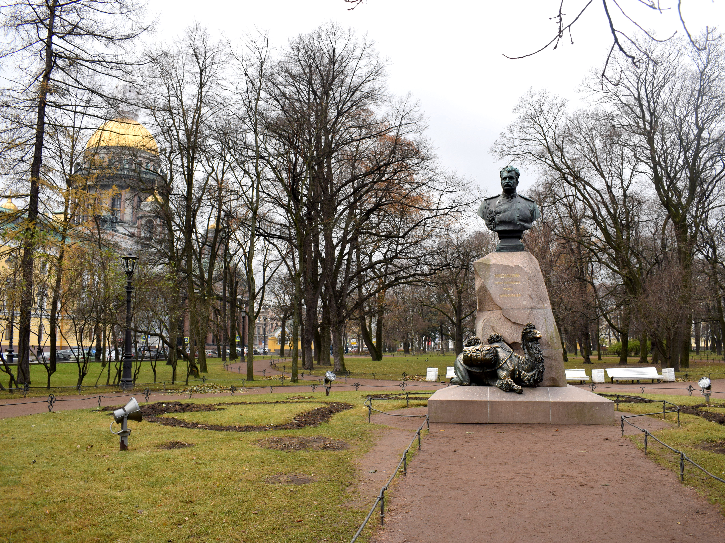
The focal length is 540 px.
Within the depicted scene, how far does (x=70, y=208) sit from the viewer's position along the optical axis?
2058cm

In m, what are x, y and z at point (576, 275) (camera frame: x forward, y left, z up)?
(36.66, -14.68, -0.25)

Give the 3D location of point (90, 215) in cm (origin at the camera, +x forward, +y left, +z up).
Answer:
(2108, 1056, 219)

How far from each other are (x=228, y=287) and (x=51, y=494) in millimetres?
47438

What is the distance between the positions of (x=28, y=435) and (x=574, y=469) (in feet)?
33.0

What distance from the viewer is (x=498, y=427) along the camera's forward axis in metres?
11.3

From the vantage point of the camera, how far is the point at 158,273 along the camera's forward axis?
2684 centimetres

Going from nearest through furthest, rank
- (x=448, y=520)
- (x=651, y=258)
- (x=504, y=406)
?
(x=448, y=520) < (x=504, y=406) < (x=651, y=258)

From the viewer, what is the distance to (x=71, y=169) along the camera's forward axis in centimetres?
2380

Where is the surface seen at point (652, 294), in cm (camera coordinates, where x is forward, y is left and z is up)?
(2946, -1605, -128)

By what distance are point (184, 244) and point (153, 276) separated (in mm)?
4951

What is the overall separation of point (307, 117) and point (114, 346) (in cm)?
1478

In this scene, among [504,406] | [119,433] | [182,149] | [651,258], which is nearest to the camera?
[119,433]

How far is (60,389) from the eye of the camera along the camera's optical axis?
20.4 meters

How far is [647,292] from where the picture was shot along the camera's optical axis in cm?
3073

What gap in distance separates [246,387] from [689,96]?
1087 inches

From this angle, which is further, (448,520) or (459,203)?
(459,203)

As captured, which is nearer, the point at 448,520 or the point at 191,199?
the point at 448,520

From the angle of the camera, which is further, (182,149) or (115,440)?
(182,149)

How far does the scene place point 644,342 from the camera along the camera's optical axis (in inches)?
1418

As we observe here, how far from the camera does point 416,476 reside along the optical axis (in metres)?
7.78

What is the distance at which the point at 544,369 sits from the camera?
12.6 metres

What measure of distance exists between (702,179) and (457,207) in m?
15.5
